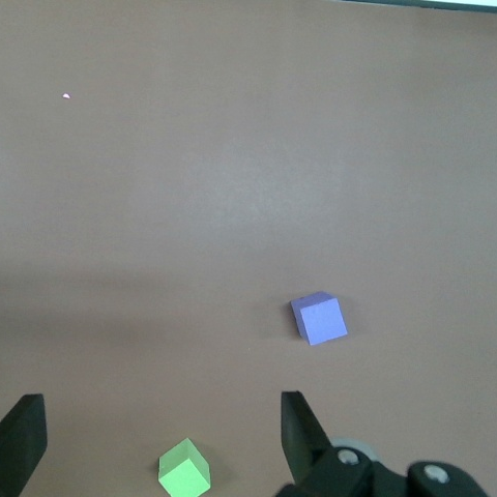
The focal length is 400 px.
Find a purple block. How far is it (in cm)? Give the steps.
Pixel: (318, 317)
Edges: (311, 294), (327, 341)
Size in the image = √((327 − 311)² + (341 − 294)²) = 50 px
Actual size ≈ 7.7 cm
Distance = focal length × actual size / size in the image = 400 × 7.7 / 50 = 61.6 cm
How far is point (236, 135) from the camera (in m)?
0.64
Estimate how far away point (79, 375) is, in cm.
66.2
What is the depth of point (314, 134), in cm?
63.6
